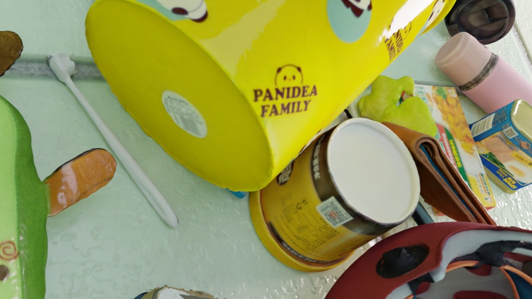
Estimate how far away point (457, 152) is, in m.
0.623
